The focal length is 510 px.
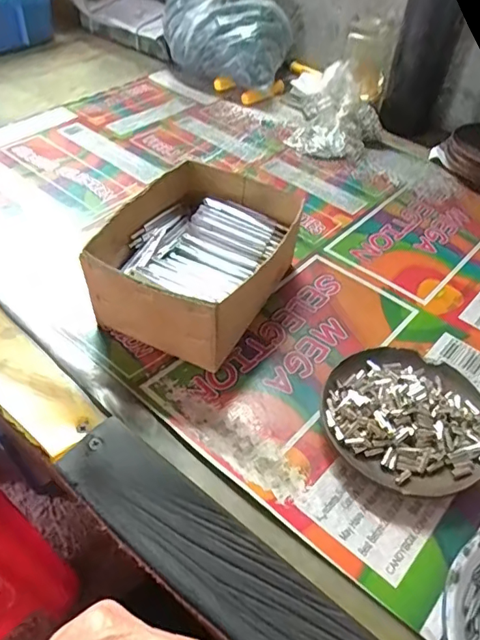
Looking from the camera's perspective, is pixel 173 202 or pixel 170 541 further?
pixel 173 202

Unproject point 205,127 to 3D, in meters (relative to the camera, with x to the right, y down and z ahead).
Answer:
(-0.042, -0.232, 0.637)

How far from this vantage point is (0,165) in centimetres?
55.4

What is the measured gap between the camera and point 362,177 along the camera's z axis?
1.909ft

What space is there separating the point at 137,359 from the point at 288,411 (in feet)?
0.39

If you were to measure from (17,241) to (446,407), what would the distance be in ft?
1.42

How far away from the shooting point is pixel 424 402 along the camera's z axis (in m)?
0.34

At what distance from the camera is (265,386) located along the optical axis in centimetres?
37.5

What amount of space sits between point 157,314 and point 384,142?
0.41 meters

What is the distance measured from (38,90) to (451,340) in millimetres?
582

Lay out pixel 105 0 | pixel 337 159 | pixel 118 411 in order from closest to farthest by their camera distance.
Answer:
pixel 118 411, pixel 337 159, pixel 105 0

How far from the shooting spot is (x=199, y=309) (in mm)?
338

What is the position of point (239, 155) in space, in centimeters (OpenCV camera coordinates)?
(-0.1, -18.6, 59.8)

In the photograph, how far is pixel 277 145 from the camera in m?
0.61

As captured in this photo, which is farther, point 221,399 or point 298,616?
point 221,399

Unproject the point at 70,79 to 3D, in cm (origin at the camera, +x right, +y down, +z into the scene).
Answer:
(-22.2, -31.4, 69.5)

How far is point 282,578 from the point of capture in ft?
0.90

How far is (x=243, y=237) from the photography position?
43.3cm

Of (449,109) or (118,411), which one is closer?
(118,411)

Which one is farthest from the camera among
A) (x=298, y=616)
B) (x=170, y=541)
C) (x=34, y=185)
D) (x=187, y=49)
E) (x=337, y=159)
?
(x=187, y=49)

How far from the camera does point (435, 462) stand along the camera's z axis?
0.32m

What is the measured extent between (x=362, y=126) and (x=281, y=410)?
401 mm

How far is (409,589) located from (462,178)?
462 millimetres
